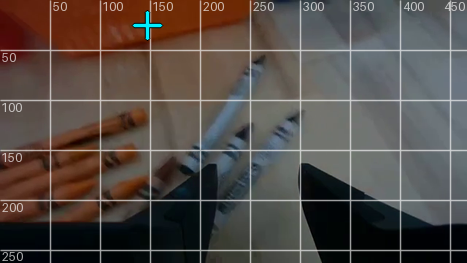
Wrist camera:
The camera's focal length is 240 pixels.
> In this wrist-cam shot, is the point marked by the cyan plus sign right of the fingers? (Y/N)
N
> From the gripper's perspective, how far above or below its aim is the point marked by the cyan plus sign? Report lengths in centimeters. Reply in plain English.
Shift 6.6cm up to line up.
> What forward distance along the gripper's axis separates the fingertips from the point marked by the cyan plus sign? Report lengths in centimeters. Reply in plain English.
Roughly 6.1cm ahead of the tips.
